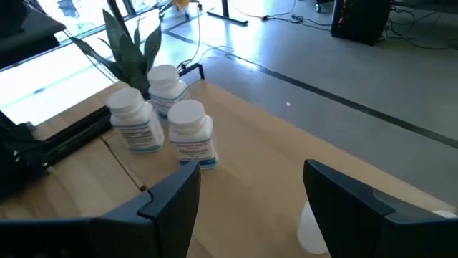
Quick sanity check: is the small white bottle at (167, 90) closer than 18 cm to the end effector tips? Answer yes or no.
No.
